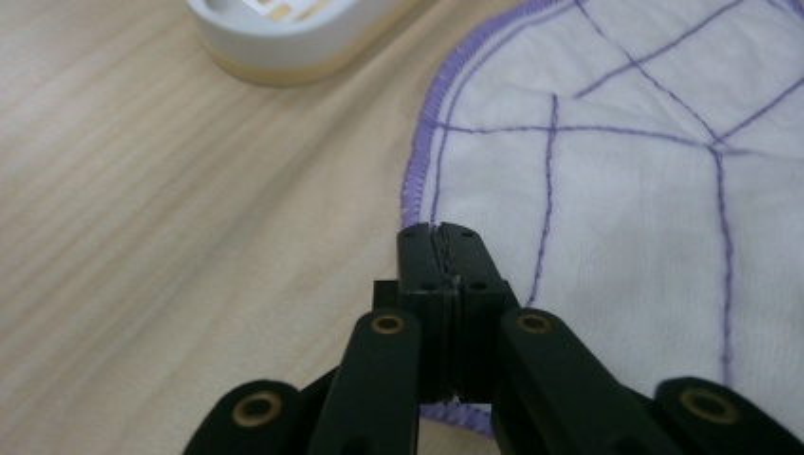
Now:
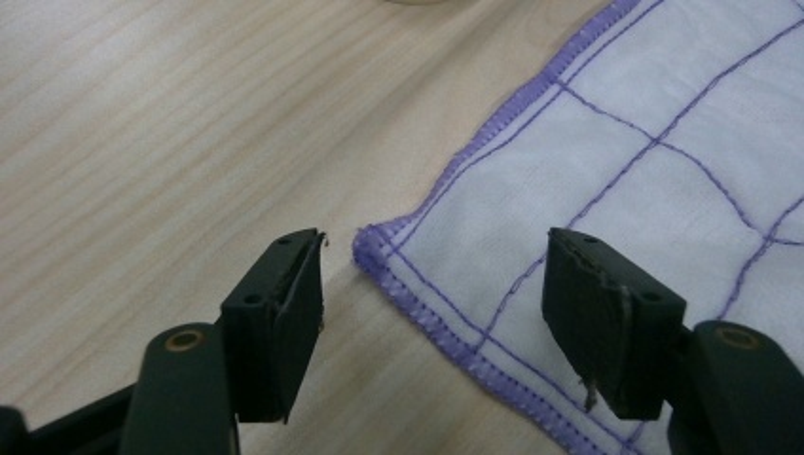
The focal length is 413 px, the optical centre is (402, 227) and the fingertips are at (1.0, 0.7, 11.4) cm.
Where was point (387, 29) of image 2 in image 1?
[263, 115]
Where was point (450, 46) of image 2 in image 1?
[327, 127]
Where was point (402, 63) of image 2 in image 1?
[281, 149]
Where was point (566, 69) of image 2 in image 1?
[439, 111]
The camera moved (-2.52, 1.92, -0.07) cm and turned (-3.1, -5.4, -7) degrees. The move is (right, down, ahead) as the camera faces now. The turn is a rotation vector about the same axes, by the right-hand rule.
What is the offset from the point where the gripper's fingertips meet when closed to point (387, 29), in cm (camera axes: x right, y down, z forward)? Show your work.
In image 1: (263, 115)
Lens distortion: small
Without the rotation = (263, 115) rotated by (3.1, 5.4, 7) degrees = (319, 80)
Disparity in x = 319 - 387 = -68 px
Pixels from centre = 319 - 402 = -83 px
Depth = (focal length * move right - pixels from centre * move ahead) / disparity = (413 * (-2.52) - (-83) * (-0.07)) / (-68) = (-1040.76 - 5.81) / (-68) = -1046.57 / (-68) = 15.4 cm
Right of the camera = (x - centre x) * depth / focal length = (387 - 402) * 15.4 / 413 = -0.6 cm
Down from the camera = (y - centre y) * depth / focal length = (29 - 227) * 15.4 / 413 = -7.4 cm
Offset = (right, down, depth) - fingertips = (-0.6, -7.4, 15.4) - (1.0, 0.7, 11.4) = (-1.6, -8.1, 4.0) cm
Between the fingers? no
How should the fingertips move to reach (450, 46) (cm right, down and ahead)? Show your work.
In image 1: (327, 127)
Lens distortion: small
Without the rotation = (327, 127) rotated by (3.1, 5.4, 7) degrees = (380, 98)
Disparity in x = 380 - 450 = -70 px
Pixels from centre = 380 - 402 = -22 px
Depth = (focal length * move right - pixels from centre * move ahead) / disparity = (413 * (-2.52) - (-22) * (-0.07)) / (-70) = (-1040.76 - 1.54) / (-70) = -1042.3 / (-70) = 14.9 cm
Right of the camera = (x - centre x) * depth / focal length = (450 - 402) * 14.9 / 413 = 1.7 cm
Down from the camera = (y - centre y) * depth / focal length = (46 - 227) * 14.9 / 413 = -6.5 cm
Offset = (right, down, depth) - fingertips = (1.7, -6.5, 14.9) - (1.0, 0.7, 11.4) = (0.7, -7.2, 3.5) cm
Between the fingers? no
